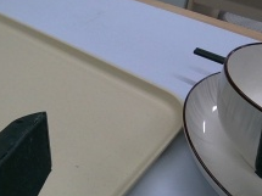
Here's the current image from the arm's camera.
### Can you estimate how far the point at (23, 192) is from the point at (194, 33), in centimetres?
35.4 centimeters

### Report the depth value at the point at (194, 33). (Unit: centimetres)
38.4 centimeters

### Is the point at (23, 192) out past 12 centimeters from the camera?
No

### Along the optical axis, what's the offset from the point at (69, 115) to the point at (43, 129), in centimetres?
-13.2 centimeters

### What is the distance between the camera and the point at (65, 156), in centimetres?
18.6 centimeters

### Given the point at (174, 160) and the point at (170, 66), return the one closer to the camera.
The point at (174, 160)

